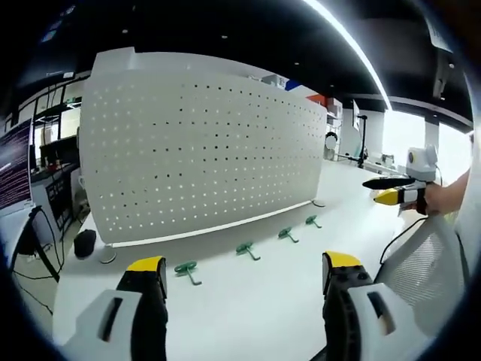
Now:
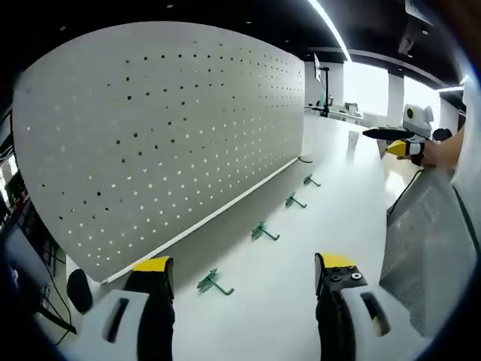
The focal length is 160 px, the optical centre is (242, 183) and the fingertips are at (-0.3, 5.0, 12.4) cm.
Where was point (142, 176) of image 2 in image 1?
[166, 178]
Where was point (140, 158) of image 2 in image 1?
[168, 165]
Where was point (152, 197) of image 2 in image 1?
[168, 196]
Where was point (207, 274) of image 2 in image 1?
[185, 263]
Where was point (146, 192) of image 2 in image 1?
[165, 192]
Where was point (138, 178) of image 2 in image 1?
[162, 179]
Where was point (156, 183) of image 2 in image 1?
[175, 187]
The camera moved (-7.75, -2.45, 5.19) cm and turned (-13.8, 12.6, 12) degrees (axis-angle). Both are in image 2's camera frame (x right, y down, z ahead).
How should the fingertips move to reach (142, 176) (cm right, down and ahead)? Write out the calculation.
In image 1: (166, 178)
Lens distortion: too large to triangulate
Depth ≈ 19.2 cm
Right of the camera ≈ -14.1 cm
Down from the camera ≈ -1.0 cm
Offset = (right, down, depth) - fingertips = (-14.1, -1.0, 19.2) - (-0.3, 5.0, 12.4) = (-13.8, -6.0, 6.8) cm
Between the fingers? no
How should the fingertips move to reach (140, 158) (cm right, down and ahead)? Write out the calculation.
In image 1: (168, 165)
Lens distortion: too large to triangulate
Depth ≈ 18.1 cm
Right of the camera ≈ -13.9 cm
Down from the camera ≈ -3.4 cm
Offset = (right, down, depth) - fingertips = (-13.9, -3.4, 18.1) - (-0.3, 5.0, 12.4) = (-13.6, -8.4, 5.7) cm
Between the fingers? no
